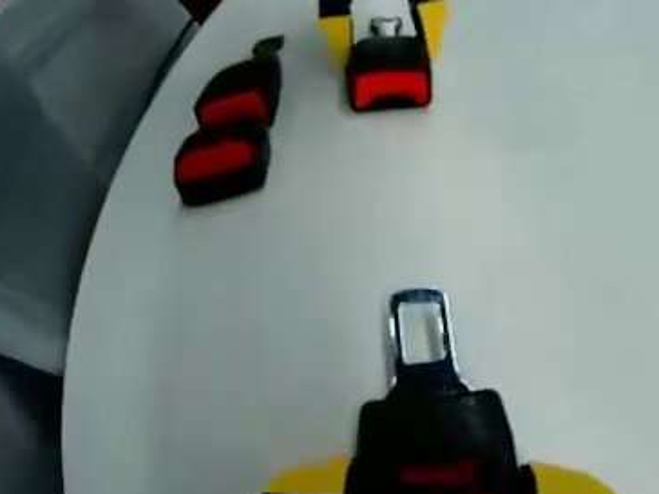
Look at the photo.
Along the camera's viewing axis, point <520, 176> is 181 millimeters out.
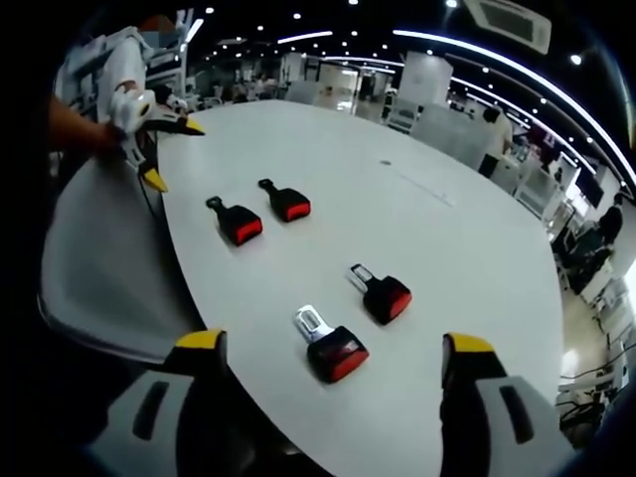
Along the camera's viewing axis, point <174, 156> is 536 millimeters out.
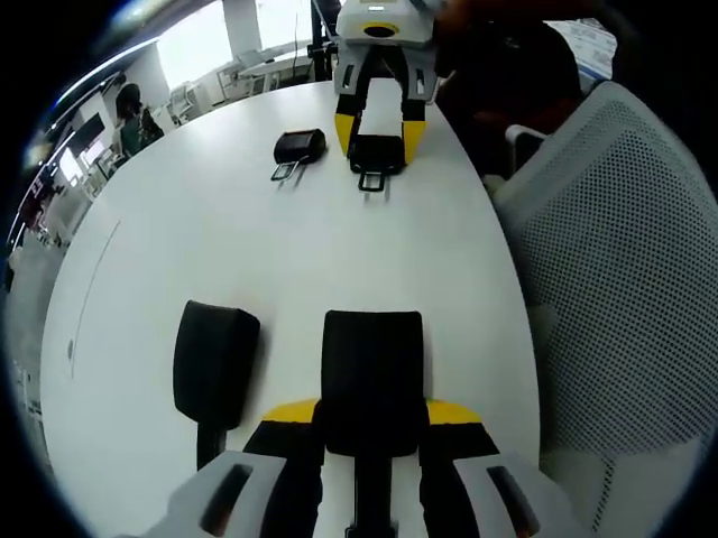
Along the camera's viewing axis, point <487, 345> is 136 millimeters out.
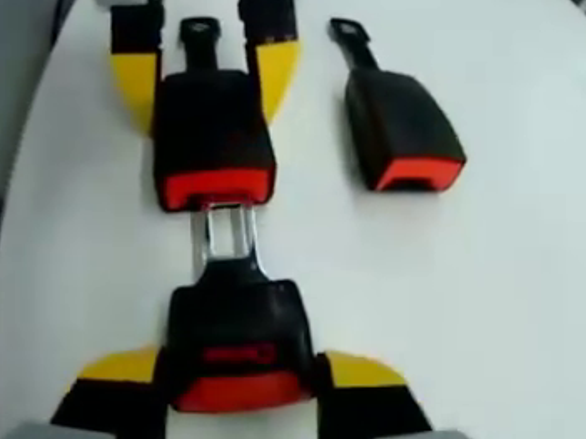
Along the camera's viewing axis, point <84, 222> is 141 millimeters out.
